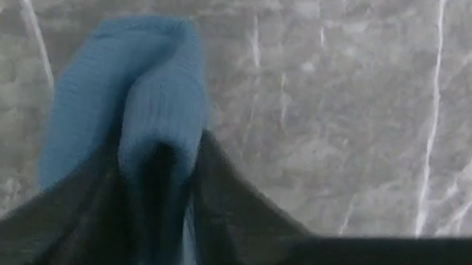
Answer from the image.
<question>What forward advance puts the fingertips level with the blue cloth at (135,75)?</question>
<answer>1.7 cm</answer>
